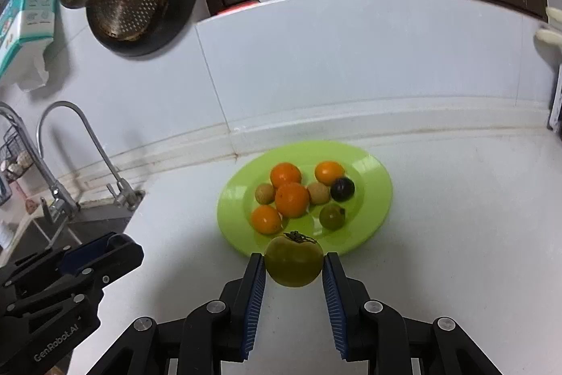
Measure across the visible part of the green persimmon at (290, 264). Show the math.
Physical size ≈ 2.8 cm
Opposite edges: (282, 285), (304, 235)
Size in pixels = √((304 − 282)² + (285 − 235)²) = 55 px
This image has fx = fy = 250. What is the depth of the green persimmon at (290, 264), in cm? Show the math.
Distance = focal length × physical size ÷ size in pixels = 250 × 2.8 ÷ 55 = 12.7 cm
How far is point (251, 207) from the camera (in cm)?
31.8
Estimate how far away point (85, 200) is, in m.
0.481
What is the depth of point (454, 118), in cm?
36.4
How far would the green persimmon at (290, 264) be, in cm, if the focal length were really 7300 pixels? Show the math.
Distance = focal length × physical size ÷ size in pixels = 7300 × 2.8 ÷ 55 = 371.6 cm
